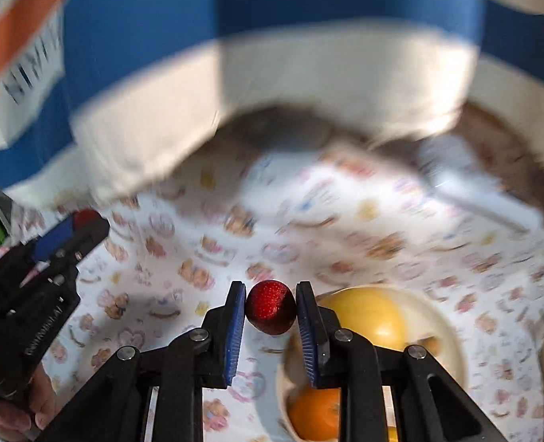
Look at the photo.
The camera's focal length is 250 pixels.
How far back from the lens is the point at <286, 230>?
21.9 cm

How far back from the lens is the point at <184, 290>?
28.3 cm

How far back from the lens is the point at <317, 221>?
20.5 cm

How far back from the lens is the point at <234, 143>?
23.9 cm

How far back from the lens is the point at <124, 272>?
29.7 cm

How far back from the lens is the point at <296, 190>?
20.1 cm

